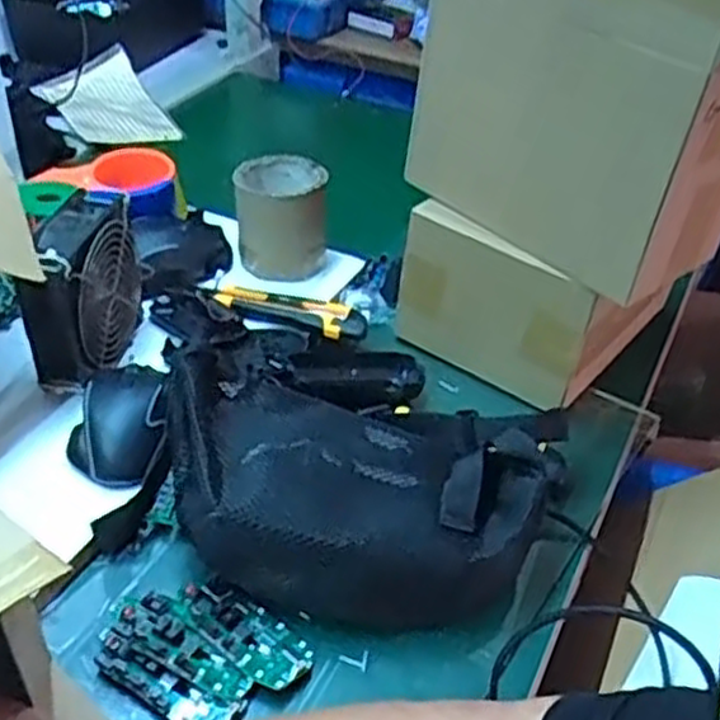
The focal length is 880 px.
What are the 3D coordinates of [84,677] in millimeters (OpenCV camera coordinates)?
(-161, 185, 503)

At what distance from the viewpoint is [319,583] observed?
528 millimetres

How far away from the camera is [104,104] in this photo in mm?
1208

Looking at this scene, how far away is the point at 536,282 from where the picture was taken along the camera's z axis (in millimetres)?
672

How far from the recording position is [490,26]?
2.131ft

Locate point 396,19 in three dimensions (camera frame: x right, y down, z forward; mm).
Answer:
(61, -555, 1503)

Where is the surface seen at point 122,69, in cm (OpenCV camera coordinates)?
(-32.0, -38.9, 123.0)

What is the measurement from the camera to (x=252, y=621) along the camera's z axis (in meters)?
0.54

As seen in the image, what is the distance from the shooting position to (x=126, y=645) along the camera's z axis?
0.50 m

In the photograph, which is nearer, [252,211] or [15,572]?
[15,572]

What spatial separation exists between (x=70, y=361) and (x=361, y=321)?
245 mm

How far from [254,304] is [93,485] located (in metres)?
0.23

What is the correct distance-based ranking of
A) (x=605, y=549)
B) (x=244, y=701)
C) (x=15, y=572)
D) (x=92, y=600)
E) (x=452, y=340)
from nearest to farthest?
(x=15, y=572)
(x=244, y=701)
(x=92, y=600)
(x=605, y=549)
(x=452, y=340)

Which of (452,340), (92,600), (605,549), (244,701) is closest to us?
(244,701)

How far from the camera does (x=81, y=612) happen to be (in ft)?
1.76

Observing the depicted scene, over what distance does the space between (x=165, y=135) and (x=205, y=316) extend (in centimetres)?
45.1

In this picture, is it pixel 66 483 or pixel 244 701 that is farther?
pixel 66 483

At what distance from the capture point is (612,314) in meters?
0.63

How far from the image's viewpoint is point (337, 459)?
0.58 m

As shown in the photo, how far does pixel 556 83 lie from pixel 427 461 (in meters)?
0.29

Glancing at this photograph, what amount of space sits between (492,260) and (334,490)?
23.9 cm

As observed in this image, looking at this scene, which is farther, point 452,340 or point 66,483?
point 452,340

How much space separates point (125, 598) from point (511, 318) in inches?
14.42
